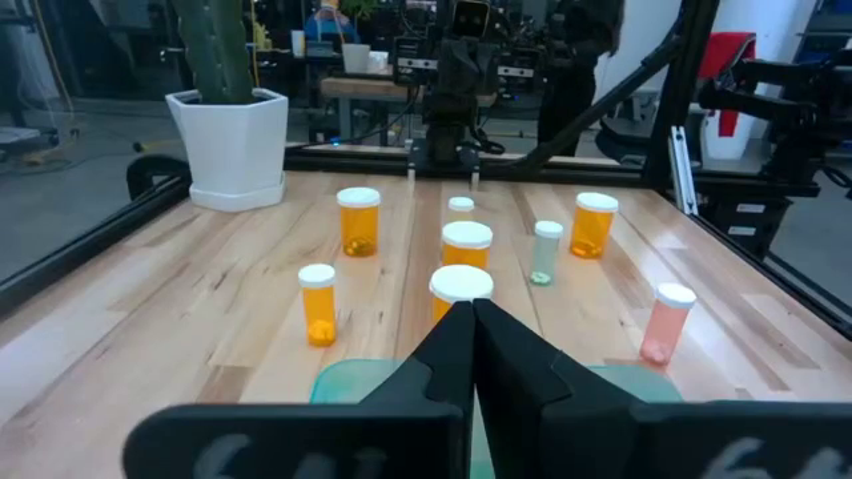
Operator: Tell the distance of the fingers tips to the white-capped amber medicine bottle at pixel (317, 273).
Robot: Around 9 inches.
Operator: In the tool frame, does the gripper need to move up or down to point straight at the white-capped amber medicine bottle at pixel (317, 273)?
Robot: Down.
